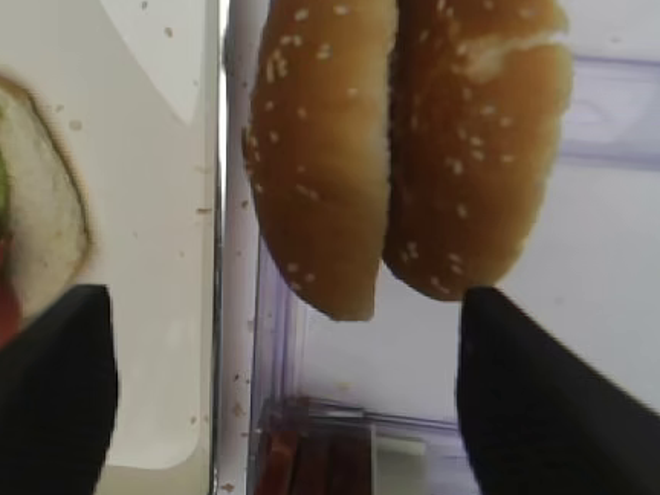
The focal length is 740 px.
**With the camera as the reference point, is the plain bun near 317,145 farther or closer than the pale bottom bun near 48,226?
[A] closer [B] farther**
[A] closer

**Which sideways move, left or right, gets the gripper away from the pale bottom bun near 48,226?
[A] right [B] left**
[A] right

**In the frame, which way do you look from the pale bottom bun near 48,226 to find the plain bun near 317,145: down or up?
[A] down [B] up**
[B] up

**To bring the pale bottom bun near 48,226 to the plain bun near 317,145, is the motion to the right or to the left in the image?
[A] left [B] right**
[B] right

